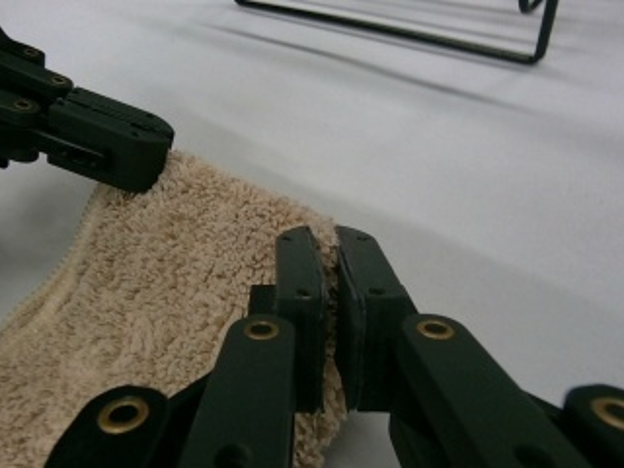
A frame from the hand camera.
Operator: I want to know how far pixel (x=420, y=429) is from the camera. I need it in millimetres.
Robot: 66 mm
Operator: How far back from the lens is pixel (x=311, y=73) in millimetres?
Robot: 226 mm
Operator: how far is it pixel (x=43, y=231) to pixel (x=311, y=73)
I need it in millimetres.
Robot: 164 mm
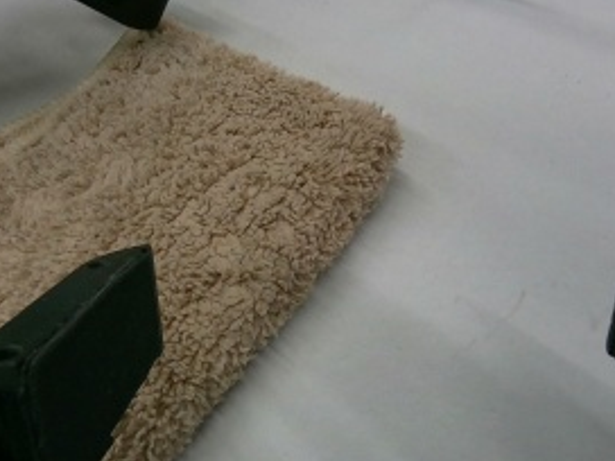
Operator: I want to know how far pixel (x=473, y=134) is from the camera. I need it in millimetres.
Robot: 163 mm
Operator: How far back from the lens is pixel (x=333, y=184) in millimetres?
Robot: 141 mm
Operator: how far is it pixel (x=333, y=184) to pixel (x=473, y=134)
I need it in millimetres.
Robot: 57 mm
